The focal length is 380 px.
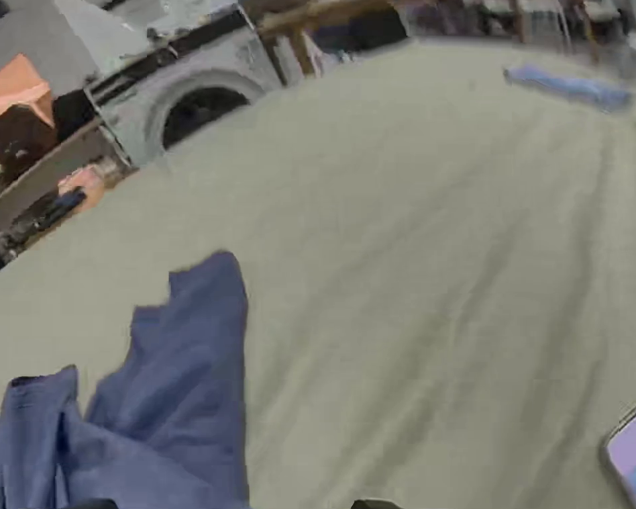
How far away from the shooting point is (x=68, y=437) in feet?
0.60

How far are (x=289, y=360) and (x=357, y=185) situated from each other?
7.76 inches

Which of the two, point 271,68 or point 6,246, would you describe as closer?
point 271,68

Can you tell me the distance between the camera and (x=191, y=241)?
1.282ft

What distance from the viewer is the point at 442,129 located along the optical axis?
406 mm

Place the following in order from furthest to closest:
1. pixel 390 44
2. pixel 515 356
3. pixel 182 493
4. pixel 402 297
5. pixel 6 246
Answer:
pixel 390 44
pixel 6 246
pixel 402 297
pixel 515 356
pixel 182 493

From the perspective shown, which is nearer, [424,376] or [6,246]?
[424,376]

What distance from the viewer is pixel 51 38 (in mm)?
4257

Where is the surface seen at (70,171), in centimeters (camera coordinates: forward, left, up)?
(128.6, 94.9, 37.8)

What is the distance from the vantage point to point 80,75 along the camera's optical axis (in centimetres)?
470.8

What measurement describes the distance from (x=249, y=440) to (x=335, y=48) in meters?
2.26

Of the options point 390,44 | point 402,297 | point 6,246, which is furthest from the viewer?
point 390,44

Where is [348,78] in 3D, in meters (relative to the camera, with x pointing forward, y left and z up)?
(0.748, -0.075, 0.360)

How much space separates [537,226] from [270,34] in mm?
1224

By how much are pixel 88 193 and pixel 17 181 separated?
64.3 centimetres

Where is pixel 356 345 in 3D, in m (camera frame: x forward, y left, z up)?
(0.210, -0.022, -0.050)

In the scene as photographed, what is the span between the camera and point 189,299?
26.9 cm

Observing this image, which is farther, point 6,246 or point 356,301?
point 6,246

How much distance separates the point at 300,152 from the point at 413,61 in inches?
16.83

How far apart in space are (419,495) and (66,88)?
6.50m

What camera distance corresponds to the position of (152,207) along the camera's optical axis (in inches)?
21.30

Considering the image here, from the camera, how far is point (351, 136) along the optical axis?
1.522 ft

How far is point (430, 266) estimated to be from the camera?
24.3cm
